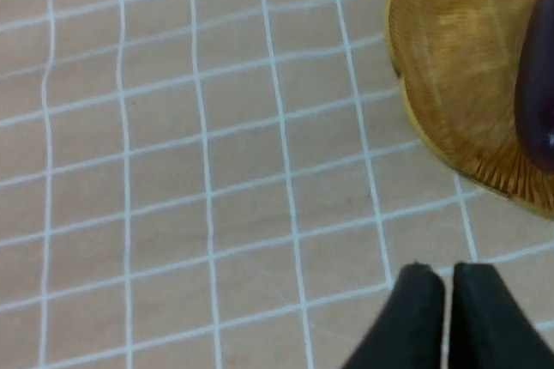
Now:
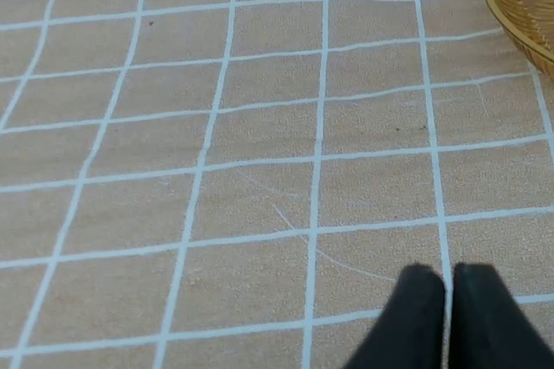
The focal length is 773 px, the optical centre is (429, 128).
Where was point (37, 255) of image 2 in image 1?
[116, 346]
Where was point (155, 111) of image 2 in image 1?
[162, 199]
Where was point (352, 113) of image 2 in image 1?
[312, 188]
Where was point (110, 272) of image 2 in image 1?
[172, 354]
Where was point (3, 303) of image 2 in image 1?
out of view
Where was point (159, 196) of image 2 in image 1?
[188, 284]
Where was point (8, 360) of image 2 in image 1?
out of view
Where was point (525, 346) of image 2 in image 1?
on the gripper
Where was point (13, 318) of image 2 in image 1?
out of view
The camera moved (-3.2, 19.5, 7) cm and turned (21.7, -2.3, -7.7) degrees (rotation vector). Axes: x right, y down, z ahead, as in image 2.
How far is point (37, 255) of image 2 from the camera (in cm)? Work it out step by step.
Match in image 1: (116, 346)
Lens distortion: small
Without the rotation = (116, 346) rotated by (-21.7, 2.3, 7.7) degrees = (42, 655)
Shift in y = 655 - 255 = 400 px
Pixels from centre = 655 - 128 = 527 px
Depth = (focal length * move down - pixels from centre * move ahead) / shift = (773 * 19.5 - 527 * 7) / 400 = (15073.5 - 3689) / 400 = 11384.5 / 400 = 28.5 cm
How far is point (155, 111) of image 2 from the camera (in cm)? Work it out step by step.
Match in image 1: (162, 199)
Lens distortion: small
Without the rotation = (162, 199) rotated by (-21.7, 2.3, 7.7) degrees = (142, 476)
Shift in y = 476 - 111 = 365 px
Pixels from centre = 476 - 128 = 348 px
Depth = (focal length * move down - pixels from centre * move ahead) / shift = (773 * 19.5 - 348 * 7) / 365 = (15073.5 - 2436) / 365 = 12637.5 / 365 = 34.6 cm
